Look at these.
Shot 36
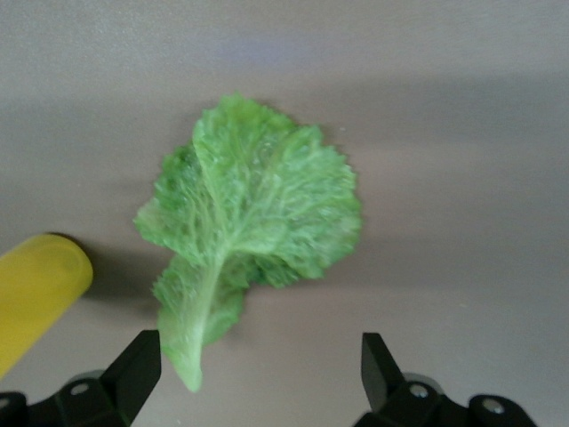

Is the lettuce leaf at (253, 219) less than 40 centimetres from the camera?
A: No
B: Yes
B
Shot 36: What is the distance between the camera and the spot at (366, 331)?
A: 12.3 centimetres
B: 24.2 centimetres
B
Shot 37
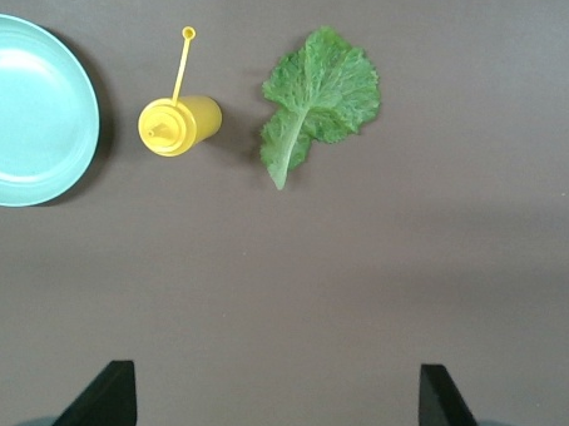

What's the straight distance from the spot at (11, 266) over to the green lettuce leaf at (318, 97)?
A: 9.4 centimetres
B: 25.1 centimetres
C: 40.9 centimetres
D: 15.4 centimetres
C
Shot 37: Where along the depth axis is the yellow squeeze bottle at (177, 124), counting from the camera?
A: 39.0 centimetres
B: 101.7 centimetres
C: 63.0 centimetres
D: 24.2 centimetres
A
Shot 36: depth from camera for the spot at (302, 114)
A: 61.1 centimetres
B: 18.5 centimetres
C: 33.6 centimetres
B
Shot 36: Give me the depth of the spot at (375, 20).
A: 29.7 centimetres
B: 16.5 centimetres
B
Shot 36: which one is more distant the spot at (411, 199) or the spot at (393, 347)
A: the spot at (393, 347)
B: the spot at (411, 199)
A
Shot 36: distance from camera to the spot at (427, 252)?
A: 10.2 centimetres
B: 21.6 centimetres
B
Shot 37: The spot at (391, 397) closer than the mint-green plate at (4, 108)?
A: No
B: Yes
A
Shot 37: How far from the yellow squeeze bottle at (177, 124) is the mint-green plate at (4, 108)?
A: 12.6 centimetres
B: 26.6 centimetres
B
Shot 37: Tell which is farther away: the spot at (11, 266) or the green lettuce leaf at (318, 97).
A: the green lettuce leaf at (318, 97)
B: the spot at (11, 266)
B
